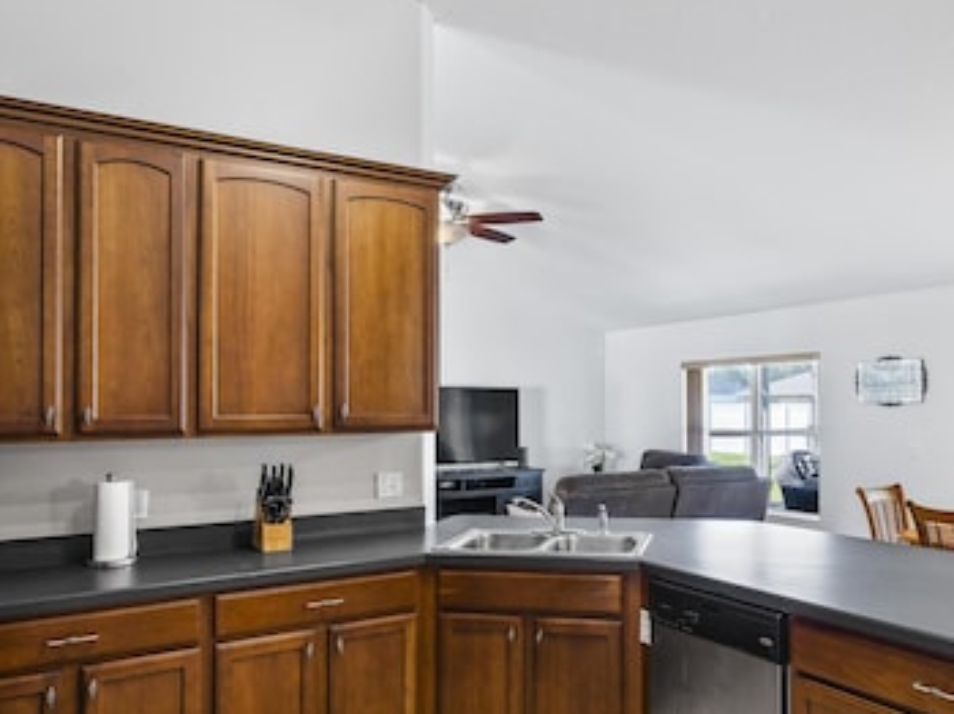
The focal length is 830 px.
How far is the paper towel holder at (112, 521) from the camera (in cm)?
283.0
